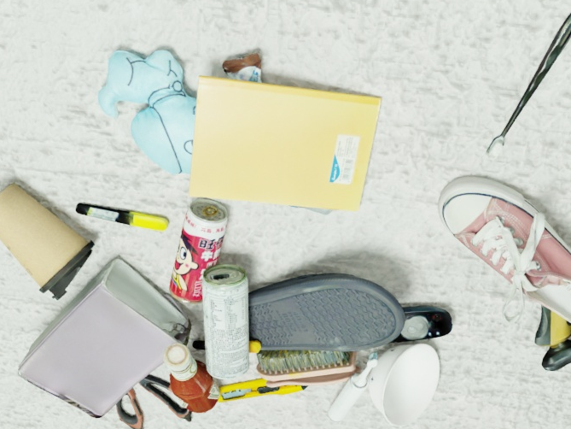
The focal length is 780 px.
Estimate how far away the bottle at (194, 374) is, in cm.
106.7
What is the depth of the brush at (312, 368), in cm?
108.7
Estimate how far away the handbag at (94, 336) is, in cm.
107.5
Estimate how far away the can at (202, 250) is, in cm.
100.5
